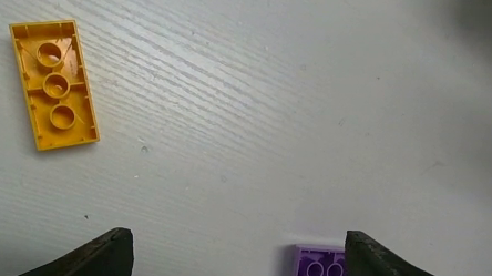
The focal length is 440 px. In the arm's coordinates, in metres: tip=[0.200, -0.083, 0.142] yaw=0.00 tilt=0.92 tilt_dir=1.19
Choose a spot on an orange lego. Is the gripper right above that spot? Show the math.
Orange lego: pixel (47, 47)
Where the gripper would land: (151, 206)
Offset right in the image ≈ -0.057 m
Offset up in the image ≈ 0.086 m
Image right, in the arm's axes = (cos(yaw), sin(yaw)) = (cos(0.00), sin(0.00)) = (1.000, 0.000)
Image up, in the arm's axes = (-sin(yaw), cos(yaw)) = (0.000, 1.000)
Move = offset right · image right + offset up · image up = -0.057 · (1.000, 0.000) + 0.086 · (0.000, 1.000) = (-0.057, 0.086) m
New position = tip + move = (0.200, -0.083) + (-0.057, 0.086) = (0.143, 0.003) m
Length of the move = √((-0.057)² + 0.086²) = 0.103 m
Lined up (within 0.02 m)? 0.103 ≥ 0.02, so no
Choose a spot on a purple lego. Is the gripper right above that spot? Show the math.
Purple lego: pixel (318, 264)
Where the gripper would land: (151, 206)
Offset right in the image ≈ 0.109 m
Offset up in the image ≈ -0.042 m
Image right, in the arm's axes = (cos(yaw), sin(yaw)) = (cos(0.00), sin(0.00)) = (1.000, 0.000)
Image up, in the arm's axes = (-sin(yaw), cos(yaw)) = (0.000, 1.000)
Move = offset right · image right + offset up · image up = 0.109 · (1.000, 0.000) + (-0.042) · (0.000, 1.000) = (0.109, -0.042) m
New position = tip + move = (0.200, -0.083) + (0.109, -0.042) = (0.309, -0.125) m
Length of the move = √(0.109² + (-0.042)²) = 0.117 m
Lined up (within 0.02 m)? 0.117 ≥ 0.02, so no
